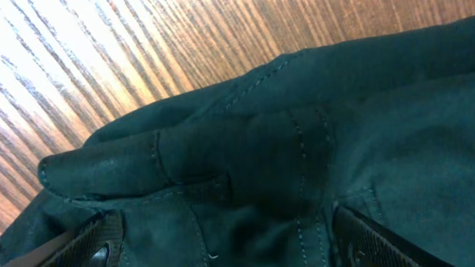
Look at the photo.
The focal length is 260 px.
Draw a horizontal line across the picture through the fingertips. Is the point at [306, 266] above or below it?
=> below
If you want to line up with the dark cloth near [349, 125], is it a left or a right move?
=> right
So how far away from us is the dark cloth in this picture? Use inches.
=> 3.8 inches
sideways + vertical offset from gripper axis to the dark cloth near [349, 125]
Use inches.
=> right by 1.7 inches / up by 1.2 inches
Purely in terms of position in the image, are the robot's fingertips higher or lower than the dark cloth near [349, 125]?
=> lower
